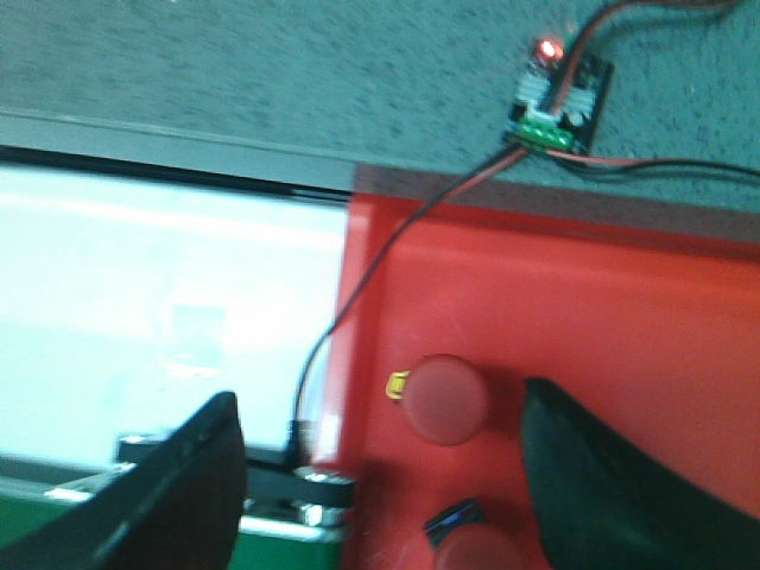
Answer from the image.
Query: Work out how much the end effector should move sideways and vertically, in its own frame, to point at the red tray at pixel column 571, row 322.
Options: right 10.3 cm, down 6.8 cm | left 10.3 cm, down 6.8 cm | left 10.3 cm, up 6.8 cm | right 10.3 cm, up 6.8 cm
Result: right 10.3 cm, down 6.8 cm
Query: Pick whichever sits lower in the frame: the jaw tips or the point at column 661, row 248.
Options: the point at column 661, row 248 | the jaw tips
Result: the jaw tips
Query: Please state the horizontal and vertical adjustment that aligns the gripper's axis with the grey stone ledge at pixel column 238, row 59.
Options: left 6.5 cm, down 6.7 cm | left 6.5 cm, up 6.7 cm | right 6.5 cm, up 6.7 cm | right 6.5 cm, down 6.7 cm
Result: left 6.5 cm, up 6.7 cm
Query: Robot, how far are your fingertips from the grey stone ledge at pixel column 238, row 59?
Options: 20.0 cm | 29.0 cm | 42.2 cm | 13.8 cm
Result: 20.0 cm
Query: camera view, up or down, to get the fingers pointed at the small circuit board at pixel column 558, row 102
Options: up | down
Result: up
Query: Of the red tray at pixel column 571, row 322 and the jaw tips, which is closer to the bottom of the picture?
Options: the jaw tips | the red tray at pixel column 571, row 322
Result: the jaw tips
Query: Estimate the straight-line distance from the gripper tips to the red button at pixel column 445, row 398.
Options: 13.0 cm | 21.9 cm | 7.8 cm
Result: 13.0 cm
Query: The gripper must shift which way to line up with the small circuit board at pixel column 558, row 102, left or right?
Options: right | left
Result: right
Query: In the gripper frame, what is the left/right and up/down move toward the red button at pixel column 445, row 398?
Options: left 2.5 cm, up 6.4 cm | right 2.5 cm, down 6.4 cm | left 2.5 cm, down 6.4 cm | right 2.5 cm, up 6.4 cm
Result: right 2.5 cm, down 6.4 cm
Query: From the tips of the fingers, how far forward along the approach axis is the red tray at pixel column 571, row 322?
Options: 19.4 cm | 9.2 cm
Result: 19.4 cm
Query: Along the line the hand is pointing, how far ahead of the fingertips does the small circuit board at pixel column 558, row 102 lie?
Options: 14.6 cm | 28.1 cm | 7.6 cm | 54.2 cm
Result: 14.6 cm
